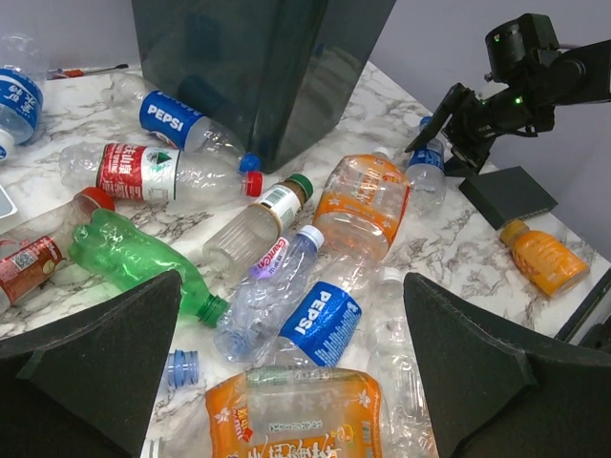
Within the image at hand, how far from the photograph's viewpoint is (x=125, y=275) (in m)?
0.343

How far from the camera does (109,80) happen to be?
0.579m

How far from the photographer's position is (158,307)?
0.127 metres

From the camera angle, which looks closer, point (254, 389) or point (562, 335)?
point (254, 389)

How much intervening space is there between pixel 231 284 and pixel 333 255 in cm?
12.5

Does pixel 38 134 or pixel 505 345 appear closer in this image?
pixel 505 345

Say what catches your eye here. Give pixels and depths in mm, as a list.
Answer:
- dark slab (506, 196): 633 mm
- Pepsi bottle (320, 325): 365 mm
- flat orange bottle (297, 415): 293 mm

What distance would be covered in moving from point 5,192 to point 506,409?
48.5 cm

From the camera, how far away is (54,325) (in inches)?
3.58

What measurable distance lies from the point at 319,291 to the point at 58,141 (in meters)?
0.390

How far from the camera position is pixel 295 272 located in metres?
0.423

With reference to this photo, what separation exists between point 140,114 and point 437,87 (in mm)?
607

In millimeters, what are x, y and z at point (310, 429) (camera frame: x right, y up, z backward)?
(2, -155, -293)

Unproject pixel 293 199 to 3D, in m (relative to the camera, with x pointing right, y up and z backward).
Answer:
(-0.018, 0.041, -0.457)

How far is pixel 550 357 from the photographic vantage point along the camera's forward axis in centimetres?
6.6

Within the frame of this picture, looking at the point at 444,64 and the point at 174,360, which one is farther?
the point at 444,64

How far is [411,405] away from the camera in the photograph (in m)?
0.389

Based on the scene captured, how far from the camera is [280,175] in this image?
55.1cm
